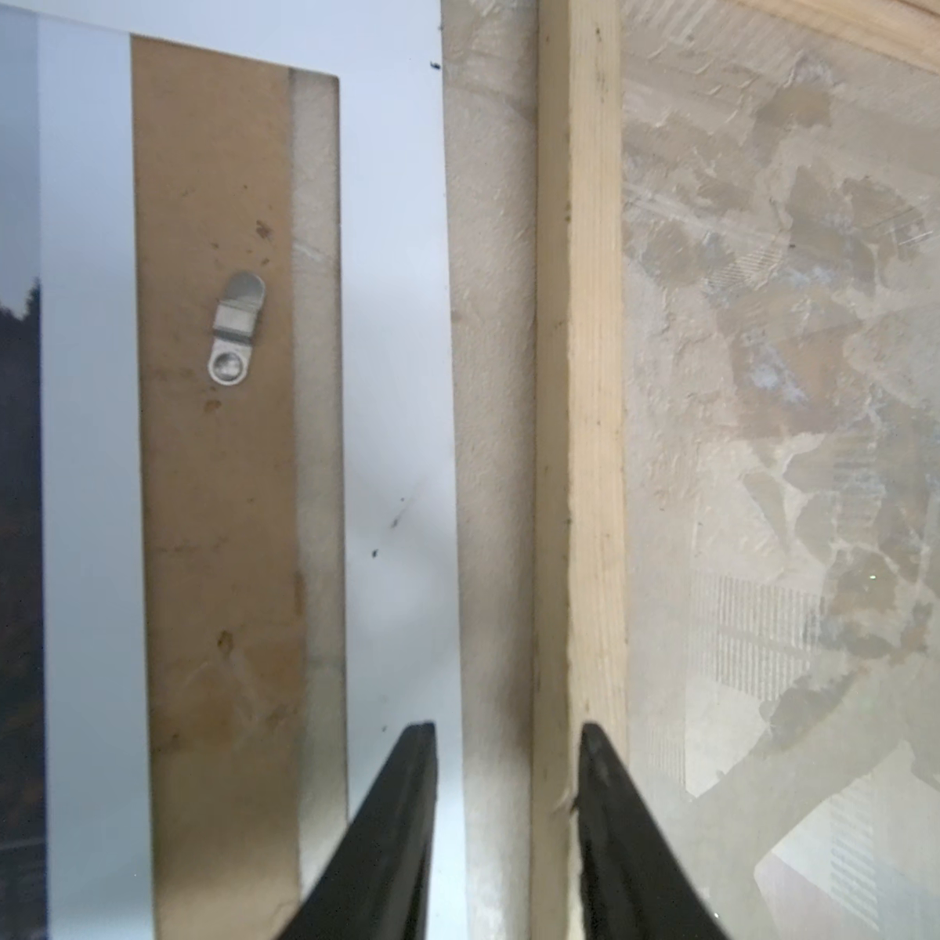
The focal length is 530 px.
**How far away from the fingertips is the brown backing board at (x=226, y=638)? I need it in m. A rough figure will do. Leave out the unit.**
0.06

